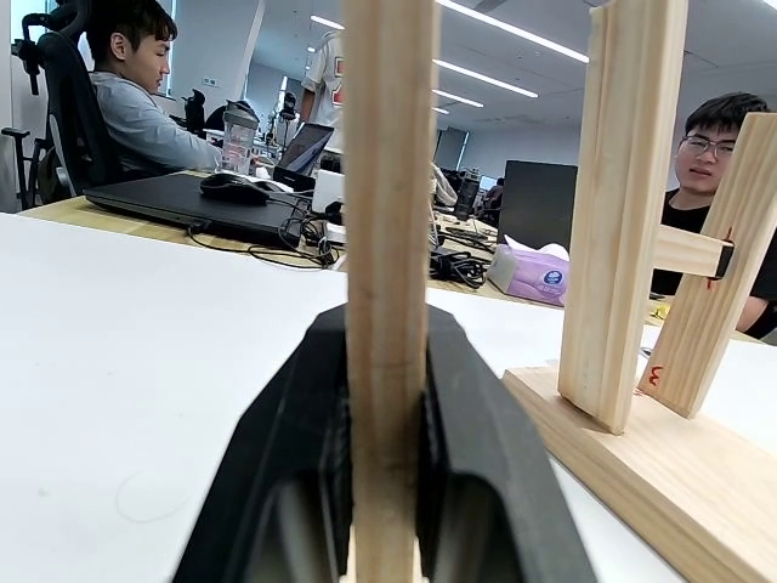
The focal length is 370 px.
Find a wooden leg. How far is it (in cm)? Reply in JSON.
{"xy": [390, 33], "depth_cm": 4.8}
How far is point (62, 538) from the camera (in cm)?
12.0
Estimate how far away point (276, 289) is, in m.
0.373
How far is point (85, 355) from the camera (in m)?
0.209
